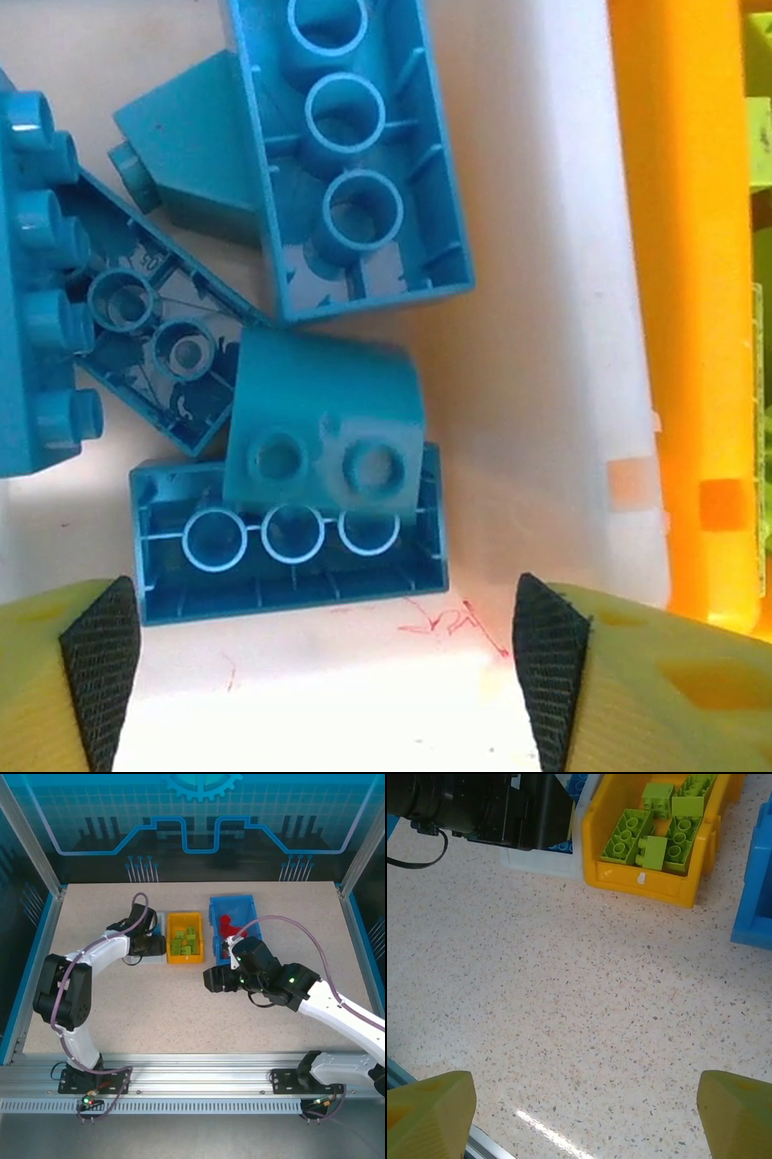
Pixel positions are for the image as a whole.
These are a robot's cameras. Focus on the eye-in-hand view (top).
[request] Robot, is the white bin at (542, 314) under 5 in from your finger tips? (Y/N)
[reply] Y
